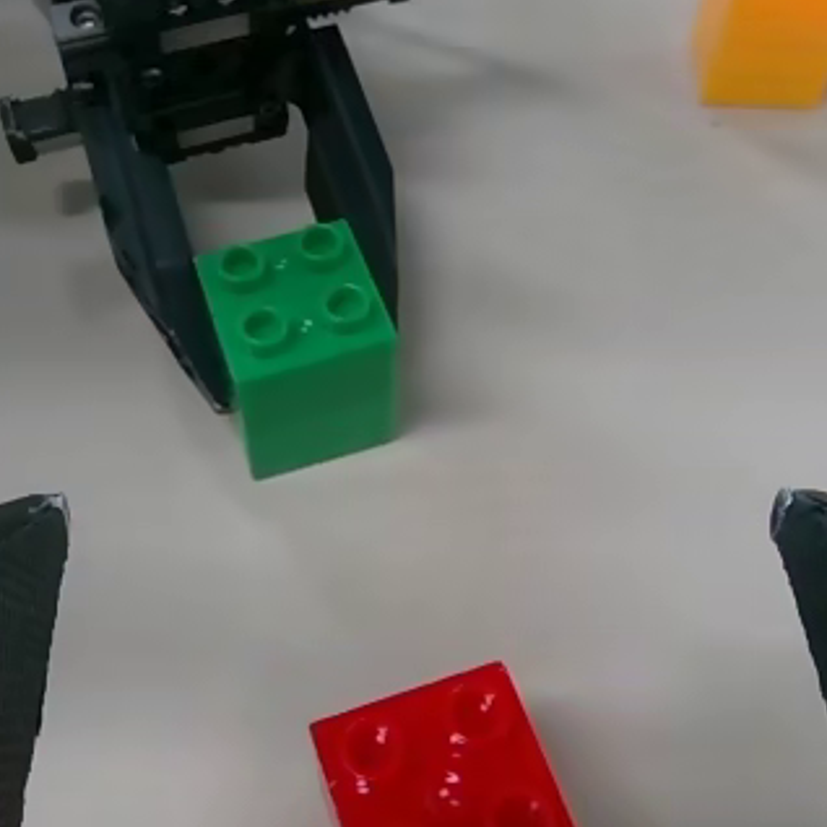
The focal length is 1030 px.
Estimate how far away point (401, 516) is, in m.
0.194
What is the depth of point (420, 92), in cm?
25.5
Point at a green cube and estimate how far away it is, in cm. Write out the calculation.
Pixel: (305, 331)
Edges: (279, 236), (337, 455)
Size in pixels = sqrt((337 - 279)^2 + (455 - 236)^2) = 227 px
Actual size: about 4.3 cm
Distance from the camera = focal length * actual size / size in pixels = 1030 * 4.3 / 227 = 19.5 cm
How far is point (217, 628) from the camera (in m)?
0.183
